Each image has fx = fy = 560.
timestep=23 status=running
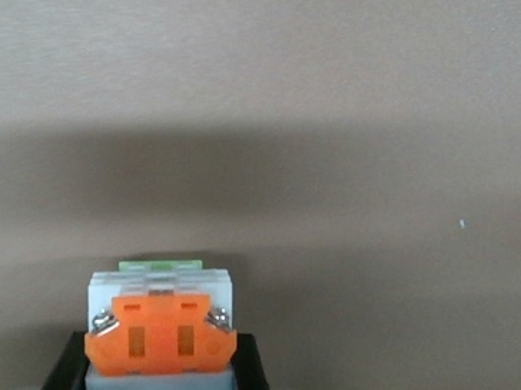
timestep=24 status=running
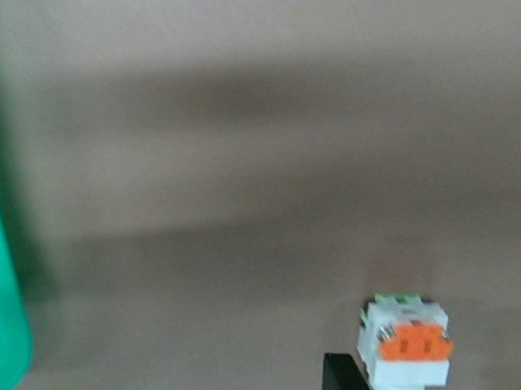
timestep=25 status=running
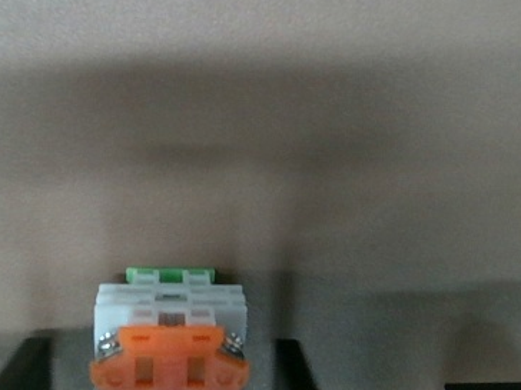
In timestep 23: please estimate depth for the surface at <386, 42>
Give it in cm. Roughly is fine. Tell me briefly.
The depth is 18 centimeters.
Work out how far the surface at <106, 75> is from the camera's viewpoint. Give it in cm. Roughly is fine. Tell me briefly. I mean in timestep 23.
Approximately 16 centimeters.
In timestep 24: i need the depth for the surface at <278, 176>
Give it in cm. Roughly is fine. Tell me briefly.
I'd estimate 27 centimeters.
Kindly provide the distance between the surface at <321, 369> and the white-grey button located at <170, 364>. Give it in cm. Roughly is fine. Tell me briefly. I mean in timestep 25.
approx 6 centimeters
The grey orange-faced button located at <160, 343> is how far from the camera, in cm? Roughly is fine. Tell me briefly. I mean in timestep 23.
About 13 centimeters.
